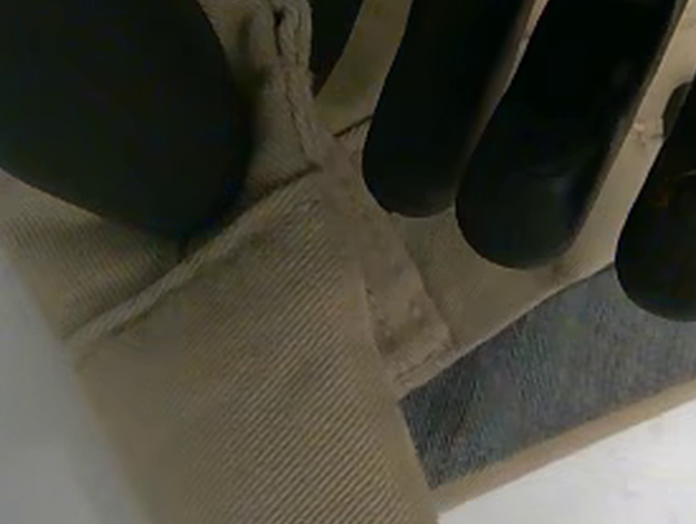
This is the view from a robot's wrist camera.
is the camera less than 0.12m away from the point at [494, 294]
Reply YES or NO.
NO
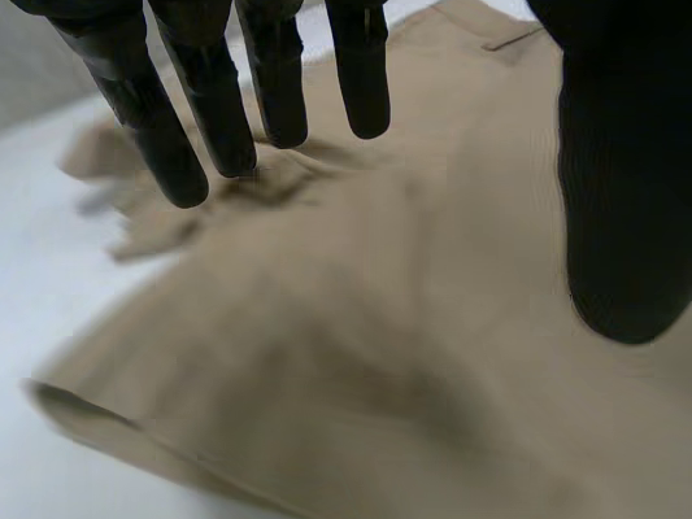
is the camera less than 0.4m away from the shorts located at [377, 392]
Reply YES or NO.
YES
